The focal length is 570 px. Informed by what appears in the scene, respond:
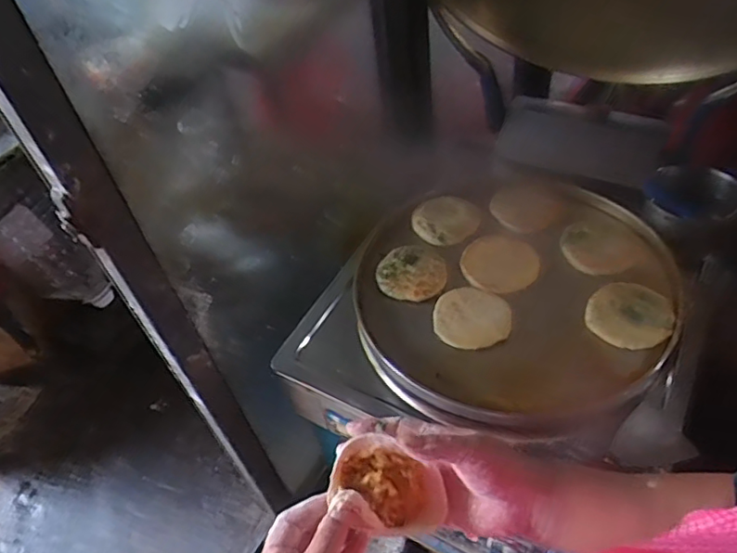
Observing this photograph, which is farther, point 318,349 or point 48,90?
point 318,349

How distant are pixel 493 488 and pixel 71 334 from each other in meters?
1.670

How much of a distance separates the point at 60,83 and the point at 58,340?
1.392 m

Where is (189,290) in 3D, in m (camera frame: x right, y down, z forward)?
(-0.258, 0.021, 0.827)

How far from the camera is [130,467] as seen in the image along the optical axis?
1.622 meters

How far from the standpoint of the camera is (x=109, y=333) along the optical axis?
181.2 centimetres

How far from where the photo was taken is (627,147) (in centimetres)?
120.4

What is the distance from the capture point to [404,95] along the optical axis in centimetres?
129.0

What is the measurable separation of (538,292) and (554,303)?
0.035 metres

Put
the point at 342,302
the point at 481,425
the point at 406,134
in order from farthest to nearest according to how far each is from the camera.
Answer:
the point at 406,134, the point at 342,302, the point at 481,425

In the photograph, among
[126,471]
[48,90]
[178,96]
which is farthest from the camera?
[126,471]

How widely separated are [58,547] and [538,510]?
59.84 inches

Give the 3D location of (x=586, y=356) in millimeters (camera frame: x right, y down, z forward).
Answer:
(333, 123, 876)

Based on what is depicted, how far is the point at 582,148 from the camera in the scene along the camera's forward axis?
4.033 feet

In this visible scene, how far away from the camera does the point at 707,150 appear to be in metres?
1.076

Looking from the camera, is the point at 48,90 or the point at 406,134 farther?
the point at 406,134

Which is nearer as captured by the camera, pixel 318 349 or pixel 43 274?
pixel 318 349

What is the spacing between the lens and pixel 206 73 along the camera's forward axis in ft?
2.441

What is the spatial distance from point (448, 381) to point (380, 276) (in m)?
0.243

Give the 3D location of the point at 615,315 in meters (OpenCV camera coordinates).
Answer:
(0.388, 0.062, 0.897)

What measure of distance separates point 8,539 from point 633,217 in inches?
67.70

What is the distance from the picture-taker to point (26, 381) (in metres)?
1.723

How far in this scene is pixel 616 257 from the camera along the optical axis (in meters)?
0.994
